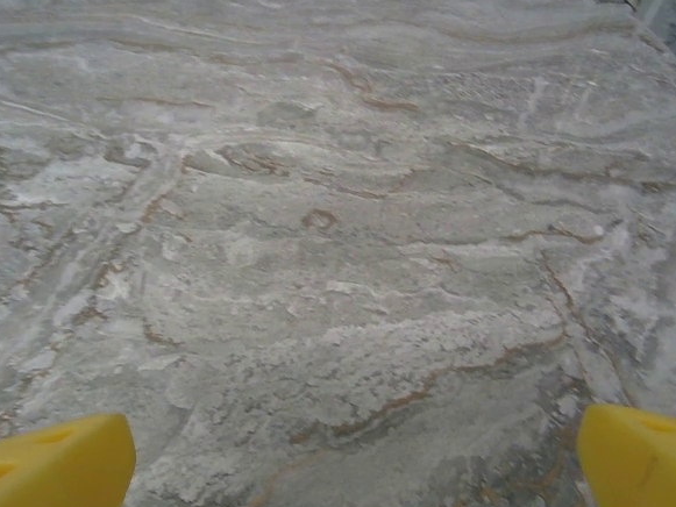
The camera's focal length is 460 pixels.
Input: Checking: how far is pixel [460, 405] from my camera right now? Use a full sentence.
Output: Pixel [460, 405] is at a depth of 15.1 cm.
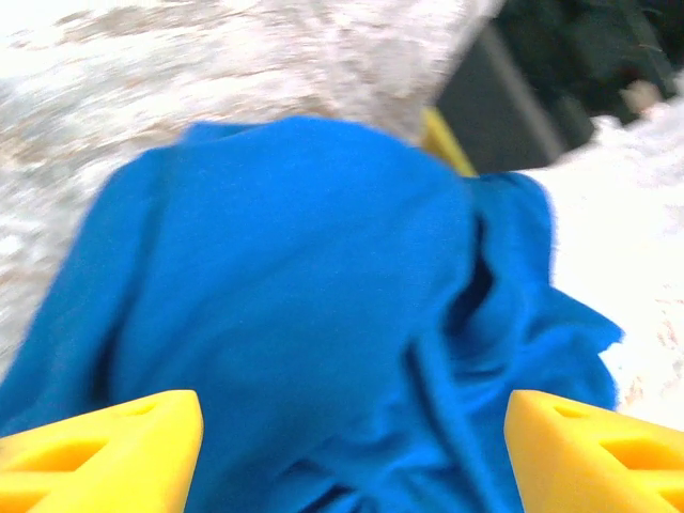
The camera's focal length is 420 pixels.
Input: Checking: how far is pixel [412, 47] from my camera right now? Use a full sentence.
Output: Pixel [412, 47] is at a depth of 32.7 cm.
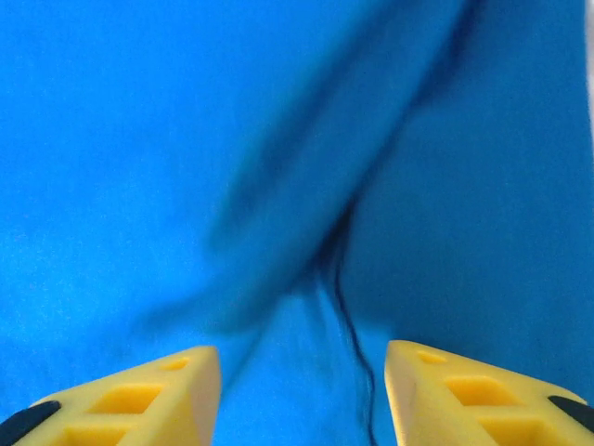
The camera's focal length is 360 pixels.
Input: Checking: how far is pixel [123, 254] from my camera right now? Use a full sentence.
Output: Pixel [123, 254] is at a depth of 13.0 cm.
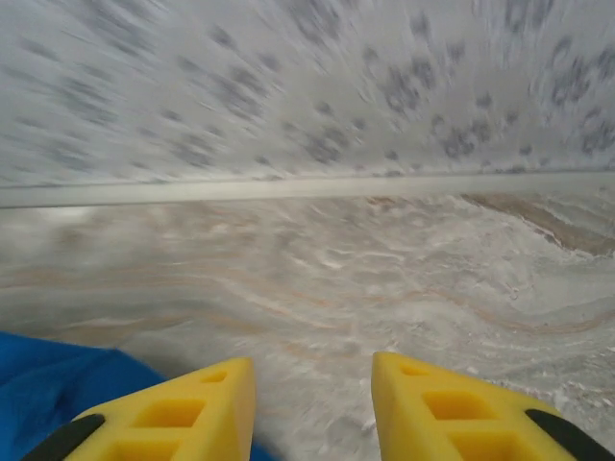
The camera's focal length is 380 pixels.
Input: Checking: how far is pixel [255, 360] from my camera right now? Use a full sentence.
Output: Pixel [255, 360] is at a depth of 28.7 cm.
